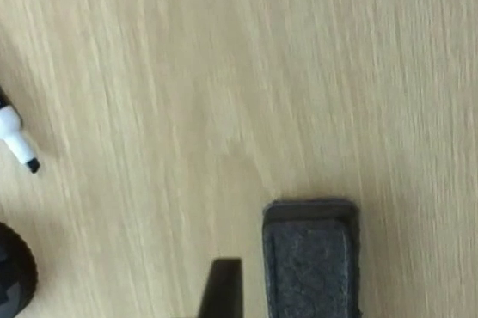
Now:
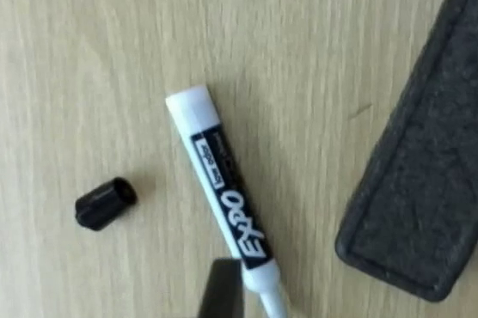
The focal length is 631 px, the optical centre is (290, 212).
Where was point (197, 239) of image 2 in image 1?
out of view
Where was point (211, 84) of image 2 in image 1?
out of view
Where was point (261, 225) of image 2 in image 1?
out of view
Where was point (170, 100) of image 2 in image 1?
out of view
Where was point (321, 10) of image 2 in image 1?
out of view
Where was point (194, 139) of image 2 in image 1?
out of view
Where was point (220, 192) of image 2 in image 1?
out of view
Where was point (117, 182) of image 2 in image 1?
out of view
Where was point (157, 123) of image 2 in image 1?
out of view
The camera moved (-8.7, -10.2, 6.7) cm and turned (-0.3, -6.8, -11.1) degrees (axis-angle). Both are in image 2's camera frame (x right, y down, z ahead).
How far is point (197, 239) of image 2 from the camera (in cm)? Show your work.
Same point in image 1: out of view, so can't triangulate
Estimated depth ~ 29.7 cm
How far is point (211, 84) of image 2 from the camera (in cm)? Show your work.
Same point in image 1: out of view, so can't triangulate
Estimated depth ~ 27.3 cm
